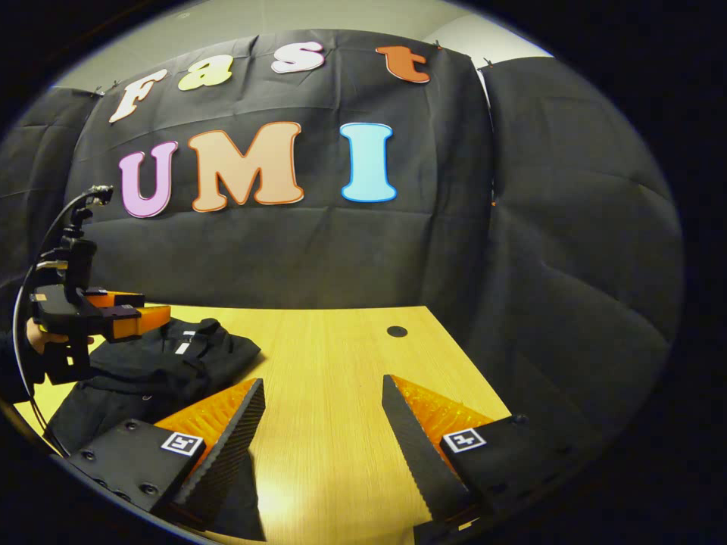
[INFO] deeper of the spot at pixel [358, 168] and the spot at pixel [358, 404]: The spot at pixel [358, 168].
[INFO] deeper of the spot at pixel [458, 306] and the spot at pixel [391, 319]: The spot at pixel [458, 306].
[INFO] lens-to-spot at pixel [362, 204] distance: 71.6cm.
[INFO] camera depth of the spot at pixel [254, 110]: 57.6cm.
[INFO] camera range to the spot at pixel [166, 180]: 58.2cm.
